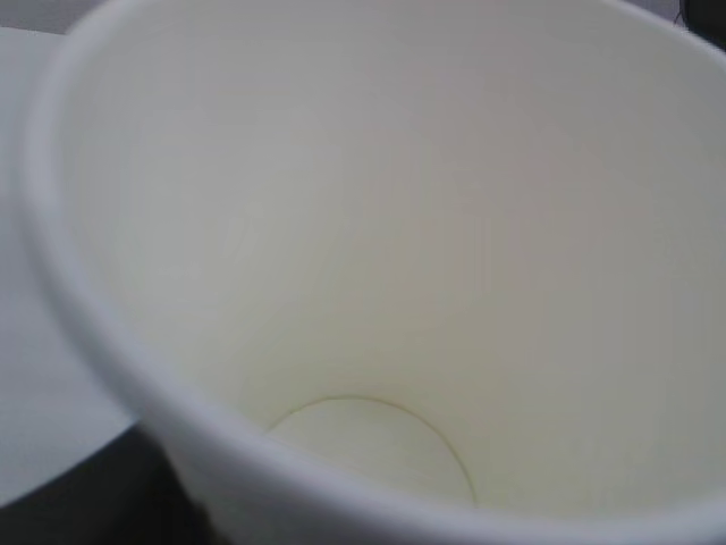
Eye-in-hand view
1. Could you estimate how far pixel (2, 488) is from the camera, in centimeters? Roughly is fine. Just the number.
19
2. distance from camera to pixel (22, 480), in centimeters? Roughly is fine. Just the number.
19
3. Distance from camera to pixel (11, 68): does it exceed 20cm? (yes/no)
Yes.
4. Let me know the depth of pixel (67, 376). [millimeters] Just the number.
224
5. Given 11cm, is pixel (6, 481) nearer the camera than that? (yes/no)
No.
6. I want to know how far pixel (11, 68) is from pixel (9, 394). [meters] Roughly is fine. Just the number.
0.32
